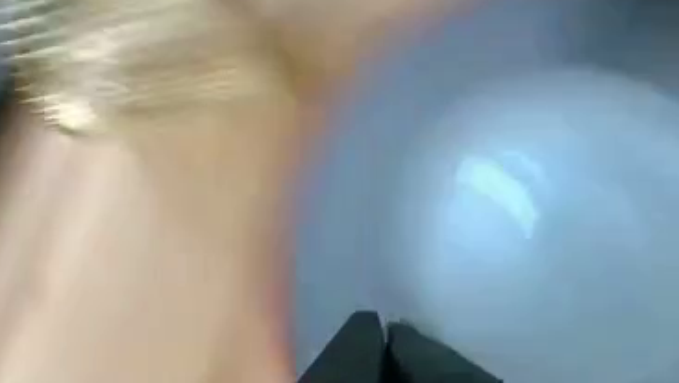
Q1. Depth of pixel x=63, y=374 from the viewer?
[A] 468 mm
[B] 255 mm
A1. [B]

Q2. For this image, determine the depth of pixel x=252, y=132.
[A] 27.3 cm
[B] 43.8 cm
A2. [A]

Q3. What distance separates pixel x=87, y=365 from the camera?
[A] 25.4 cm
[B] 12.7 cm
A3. [A]

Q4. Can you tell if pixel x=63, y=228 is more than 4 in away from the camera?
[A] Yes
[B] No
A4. [A]

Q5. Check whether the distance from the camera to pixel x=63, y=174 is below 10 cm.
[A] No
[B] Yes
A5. [A]

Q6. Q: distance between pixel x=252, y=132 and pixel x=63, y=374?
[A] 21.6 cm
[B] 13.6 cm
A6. [B]

